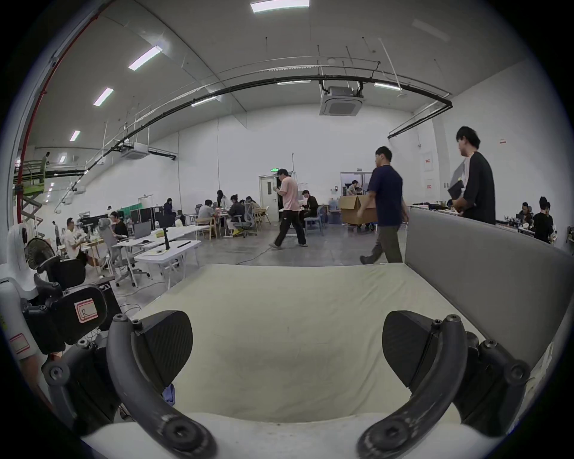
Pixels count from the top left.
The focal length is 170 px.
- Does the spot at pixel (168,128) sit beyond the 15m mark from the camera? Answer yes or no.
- No
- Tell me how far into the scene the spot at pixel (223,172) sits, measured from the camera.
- 7.27m
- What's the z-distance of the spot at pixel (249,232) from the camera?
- 5.21m
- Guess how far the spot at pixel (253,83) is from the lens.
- 2.73m
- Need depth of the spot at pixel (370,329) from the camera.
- 0.67m
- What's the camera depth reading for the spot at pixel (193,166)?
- 7.34m
